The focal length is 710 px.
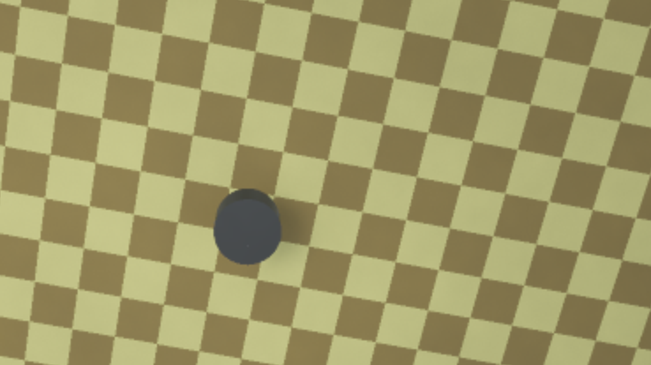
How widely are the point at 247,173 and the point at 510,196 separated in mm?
113

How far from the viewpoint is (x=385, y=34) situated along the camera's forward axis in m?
0.295

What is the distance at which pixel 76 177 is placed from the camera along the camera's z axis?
29.3 centimetres

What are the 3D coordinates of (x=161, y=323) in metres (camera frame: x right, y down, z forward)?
(-0.074, 0.064, 0.311)

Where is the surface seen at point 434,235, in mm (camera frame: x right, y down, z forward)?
(47, 23, 315)

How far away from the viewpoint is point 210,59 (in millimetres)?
289

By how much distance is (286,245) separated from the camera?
309 millimetres

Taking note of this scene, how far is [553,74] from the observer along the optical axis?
0.306m

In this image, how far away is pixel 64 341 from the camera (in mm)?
308

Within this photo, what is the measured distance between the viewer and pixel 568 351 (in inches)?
13.14

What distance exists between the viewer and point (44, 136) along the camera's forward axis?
28.8cm
